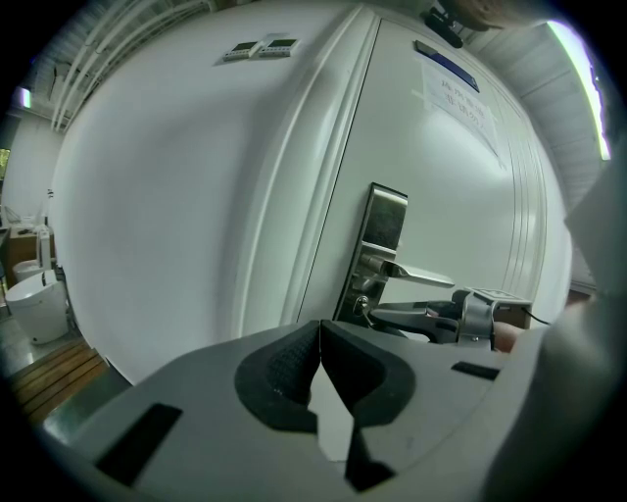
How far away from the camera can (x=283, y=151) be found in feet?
0.634

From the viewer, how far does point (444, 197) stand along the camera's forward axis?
23.1cm

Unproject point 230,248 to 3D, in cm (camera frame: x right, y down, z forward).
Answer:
(-13.9, 0.0, 22.3)

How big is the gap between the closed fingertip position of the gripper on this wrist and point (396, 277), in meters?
0.119

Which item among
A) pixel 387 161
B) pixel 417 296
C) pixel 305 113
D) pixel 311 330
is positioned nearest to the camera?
pixel 311 330

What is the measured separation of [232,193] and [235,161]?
59 millimetres

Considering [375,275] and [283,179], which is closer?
[283,179]

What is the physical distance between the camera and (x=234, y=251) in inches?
8.75

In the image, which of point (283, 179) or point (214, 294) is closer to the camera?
point (283, 179)

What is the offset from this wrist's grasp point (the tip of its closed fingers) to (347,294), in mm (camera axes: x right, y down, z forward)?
(44, 22, 122)

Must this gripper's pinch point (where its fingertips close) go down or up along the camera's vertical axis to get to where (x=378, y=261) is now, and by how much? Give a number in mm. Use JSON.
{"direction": "up", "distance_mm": 35}

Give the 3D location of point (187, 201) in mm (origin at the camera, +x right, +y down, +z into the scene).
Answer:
(-239, -88, 218)

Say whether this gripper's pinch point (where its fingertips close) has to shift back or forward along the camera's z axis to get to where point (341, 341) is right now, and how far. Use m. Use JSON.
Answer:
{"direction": "back", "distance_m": 0.032}

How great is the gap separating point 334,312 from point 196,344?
1.032 feet

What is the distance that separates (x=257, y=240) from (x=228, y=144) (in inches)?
7.48

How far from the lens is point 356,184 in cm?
22.6

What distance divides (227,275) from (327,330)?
0.679 ft

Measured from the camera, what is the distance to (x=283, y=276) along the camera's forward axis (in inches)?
8.88

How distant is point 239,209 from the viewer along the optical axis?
0.717 ft

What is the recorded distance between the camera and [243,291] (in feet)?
0.688

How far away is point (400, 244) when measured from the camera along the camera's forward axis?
0.237 metres

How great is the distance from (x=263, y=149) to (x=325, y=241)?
18.6 centimetres

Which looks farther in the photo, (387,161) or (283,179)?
(387,161)

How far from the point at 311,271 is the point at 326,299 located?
0.184 feet

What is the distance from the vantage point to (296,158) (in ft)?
0.657

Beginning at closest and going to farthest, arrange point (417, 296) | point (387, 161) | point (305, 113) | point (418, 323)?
point (418, 323), point (305, 113), point (387, 161), point (417, 296)

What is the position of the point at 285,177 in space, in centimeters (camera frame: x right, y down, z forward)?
(-4.4, -10.3, 20.1)
